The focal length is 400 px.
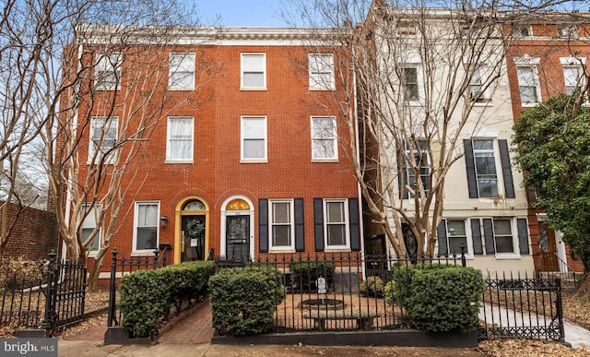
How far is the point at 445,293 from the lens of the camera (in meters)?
6.88

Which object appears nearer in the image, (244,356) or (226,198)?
(244,356)

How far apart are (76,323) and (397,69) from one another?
29.8 feet

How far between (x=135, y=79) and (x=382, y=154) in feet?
26.5

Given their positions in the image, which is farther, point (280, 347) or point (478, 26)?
point (478, 26)

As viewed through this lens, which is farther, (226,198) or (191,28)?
(226,198)

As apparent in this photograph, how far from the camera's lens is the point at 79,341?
22.6ft

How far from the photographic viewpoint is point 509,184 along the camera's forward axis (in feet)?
48.5

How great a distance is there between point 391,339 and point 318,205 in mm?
7962

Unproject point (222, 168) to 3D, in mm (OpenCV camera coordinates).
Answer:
(-2684, -376, 14789)

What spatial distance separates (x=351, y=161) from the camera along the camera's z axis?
40.6 ft

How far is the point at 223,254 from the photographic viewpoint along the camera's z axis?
46.4 ft

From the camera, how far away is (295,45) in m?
15.6

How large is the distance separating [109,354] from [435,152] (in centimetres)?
1232

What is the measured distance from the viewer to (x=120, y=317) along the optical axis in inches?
291

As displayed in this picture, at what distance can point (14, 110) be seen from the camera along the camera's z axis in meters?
7.26

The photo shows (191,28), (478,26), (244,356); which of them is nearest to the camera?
(244,356)

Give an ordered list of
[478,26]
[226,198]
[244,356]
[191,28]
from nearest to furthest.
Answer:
[244,356]
[478,26]
[191,28]
[226,198]

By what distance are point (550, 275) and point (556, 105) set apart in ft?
19.8

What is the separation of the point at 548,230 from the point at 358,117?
8498mm

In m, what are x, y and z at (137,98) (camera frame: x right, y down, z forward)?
(-5.55, -2.83, 14.08)

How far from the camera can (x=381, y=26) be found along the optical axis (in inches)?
410

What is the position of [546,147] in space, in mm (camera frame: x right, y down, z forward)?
(8180, -1021, 12984)
